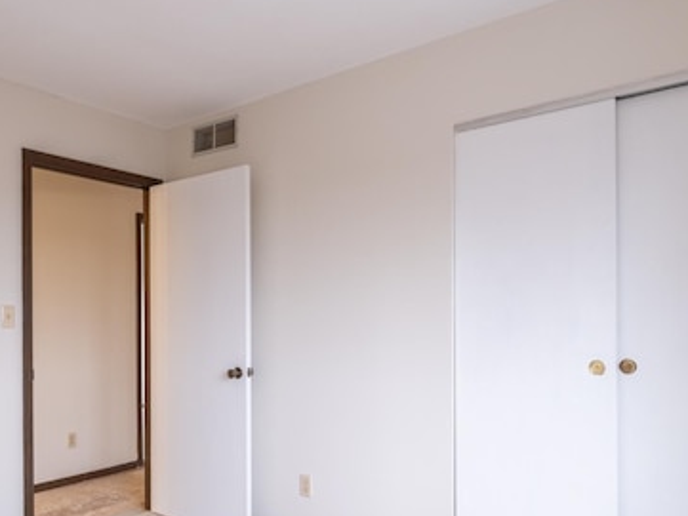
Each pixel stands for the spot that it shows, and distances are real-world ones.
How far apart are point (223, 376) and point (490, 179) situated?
1721 millimetres

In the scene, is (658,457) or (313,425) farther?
(313,425)

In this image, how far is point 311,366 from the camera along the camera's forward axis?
3.16 meters

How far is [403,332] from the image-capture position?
113 inches

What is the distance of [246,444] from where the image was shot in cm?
318

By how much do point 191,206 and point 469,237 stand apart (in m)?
1.67

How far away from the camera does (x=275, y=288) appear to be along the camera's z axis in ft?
11.0

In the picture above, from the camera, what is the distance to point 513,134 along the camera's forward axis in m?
2.70

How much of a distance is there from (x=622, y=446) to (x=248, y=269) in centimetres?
192

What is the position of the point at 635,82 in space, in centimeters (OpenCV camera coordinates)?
(104, -62, 247)

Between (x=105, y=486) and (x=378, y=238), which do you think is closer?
(x=378, y=238)

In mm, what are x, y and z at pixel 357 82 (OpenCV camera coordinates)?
(47, -852, 3144)

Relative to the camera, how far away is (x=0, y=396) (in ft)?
9.35

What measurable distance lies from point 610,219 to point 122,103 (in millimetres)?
2595

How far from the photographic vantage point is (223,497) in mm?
3232

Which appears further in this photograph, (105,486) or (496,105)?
(105,486)

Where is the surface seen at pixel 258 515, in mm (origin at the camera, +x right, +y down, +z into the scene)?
(-486, 1461, 3287)

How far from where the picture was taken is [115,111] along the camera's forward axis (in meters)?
3.59

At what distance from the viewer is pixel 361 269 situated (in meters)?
3.03

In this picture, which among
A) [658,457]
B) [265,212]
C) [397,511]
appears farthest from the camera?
[265,212]

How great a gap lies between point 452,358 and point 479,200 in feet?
2.27

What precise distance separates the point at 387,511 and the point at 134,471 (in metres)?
2.60

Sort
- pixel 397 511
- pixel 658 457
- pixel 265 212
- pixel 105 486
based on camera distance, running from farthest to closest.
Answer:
pixel 105 486 → pixel 265 212 → pixel 397 511 → pixel 658 457
